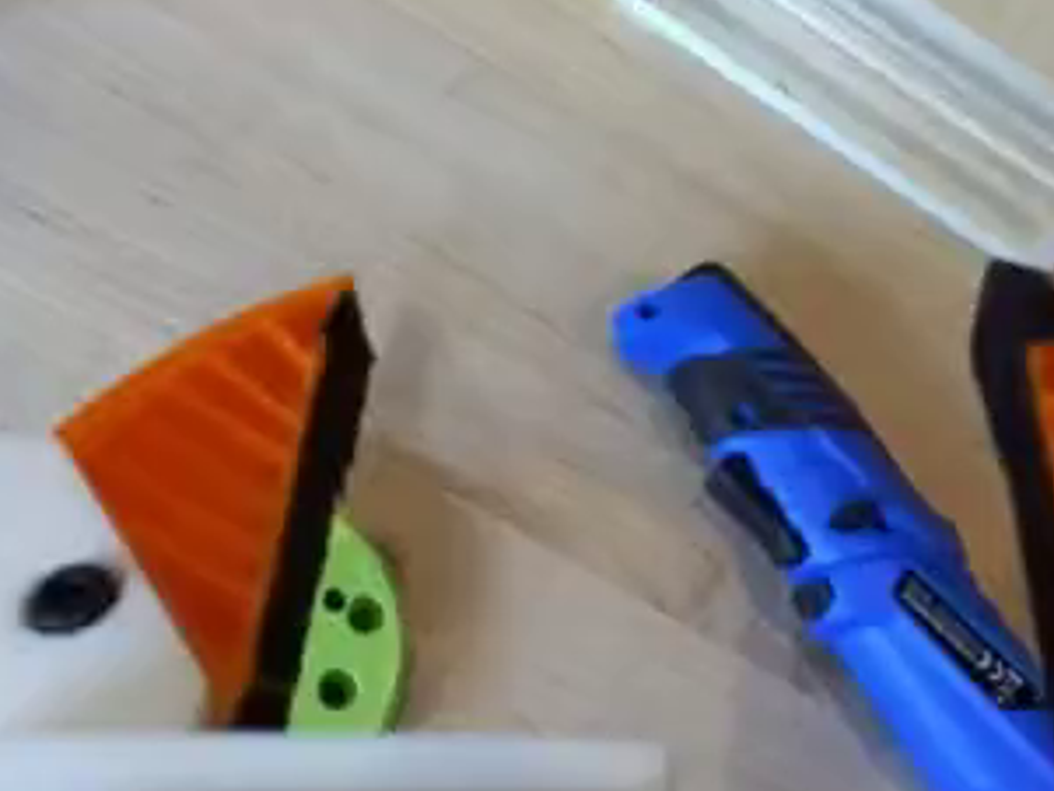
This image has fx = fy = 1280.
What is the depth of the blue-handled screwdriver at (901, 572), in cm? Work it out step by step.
True span ≈ 5.1 cm
Edge pixels: (808, 636), (959, 534)
Apparent span = sqrt((959 - 808)^2 + (636 - 534)^2) = 182 px
Distance from the camera = focal length * true span / apparent span = 1280 * 5.1 / 182 = 35.9 cm
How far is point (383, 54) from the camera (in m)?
0.430
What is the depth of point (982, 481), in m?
0.421
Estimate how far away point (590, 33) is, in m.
0.459
